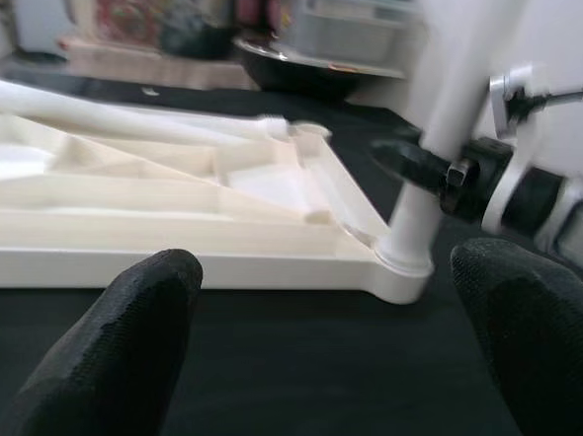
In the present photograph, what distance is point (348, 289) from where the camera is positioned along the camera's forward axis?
13.87 inches

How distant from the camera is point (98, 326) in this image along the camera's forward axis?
2.61 inches

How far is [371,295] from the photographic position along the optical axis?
355 millimetres

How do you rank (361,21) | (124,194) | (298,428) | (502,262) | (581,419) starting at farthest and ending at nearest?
1. (361,21)
2. (124,194)
3. (298,428)
4. (502,262)
5. (581,419)

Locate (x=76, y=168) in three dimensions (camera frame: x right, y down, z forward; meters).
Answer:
(-0.213, -0.050, 0.402)

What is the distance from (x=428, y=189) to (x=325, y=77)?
61.2 centimetres

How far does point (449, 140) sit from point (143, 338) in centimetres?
26.1

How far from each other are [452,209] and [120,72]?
3.156ft

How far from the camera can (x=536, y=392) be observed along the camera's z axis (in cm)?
7.0

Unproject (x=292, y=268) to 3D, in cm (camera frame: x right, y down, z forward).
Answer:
(0.2, 4.2, 33.2)

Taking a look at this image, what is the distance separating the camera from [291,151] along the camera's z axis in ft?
1.759

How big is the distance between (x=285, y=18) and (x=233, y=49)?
235 millimetres

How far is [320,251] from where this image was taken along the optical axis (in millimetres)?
364

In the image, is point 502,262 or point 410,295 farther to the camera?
point 410,295

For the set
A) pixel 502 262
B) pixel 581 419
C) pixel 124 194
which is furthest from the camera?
pixel 124 194

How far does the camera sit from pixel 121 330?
66mm

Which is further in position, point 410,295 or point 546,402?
point 410,295

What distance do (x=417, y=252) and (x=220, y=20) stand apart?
2.975 feet

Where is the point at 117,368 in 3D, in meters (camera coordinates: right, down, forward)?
(-0.027, 0.024, 0.063)

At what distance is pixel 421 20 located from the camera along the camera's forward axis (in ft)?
2.722

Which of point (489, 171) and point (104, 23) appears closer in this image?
point (489, 171)

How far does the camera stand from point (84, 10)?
955mm

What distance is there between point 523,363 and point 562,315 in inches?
0.53
